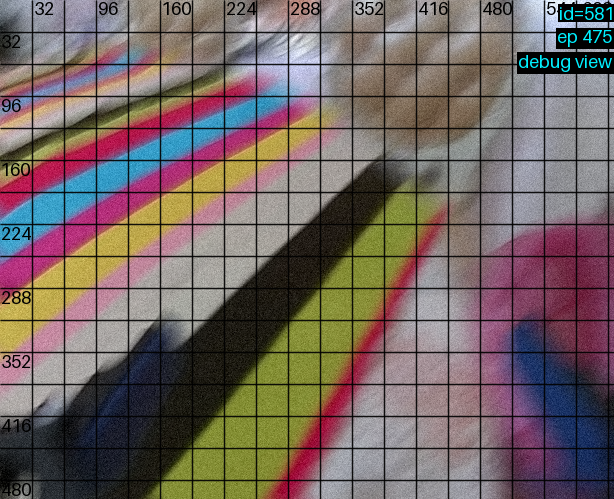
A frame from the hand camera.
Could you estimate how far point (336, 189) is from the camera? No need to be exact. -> Approximately 15 inches
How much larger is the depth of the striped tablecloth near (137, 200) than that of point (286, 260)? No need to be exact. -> Approximately 2 inches
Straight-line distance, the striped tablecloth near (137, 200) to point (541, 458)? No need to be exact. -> Approximately 14 inches
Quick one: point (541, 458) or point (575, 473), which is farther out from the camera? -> Point (541, 458)
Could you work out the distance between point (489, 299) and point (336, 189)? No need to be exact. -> Approximately 7 inches
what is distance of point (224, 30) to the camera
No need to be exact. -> Approximately 42 inches
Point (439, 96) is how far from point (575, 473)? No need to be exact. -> Approximately 36 inches
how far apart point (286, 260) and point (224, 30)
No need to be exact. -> Approximately 42 inches
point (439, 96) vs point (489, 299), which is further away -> Point (439, 96)
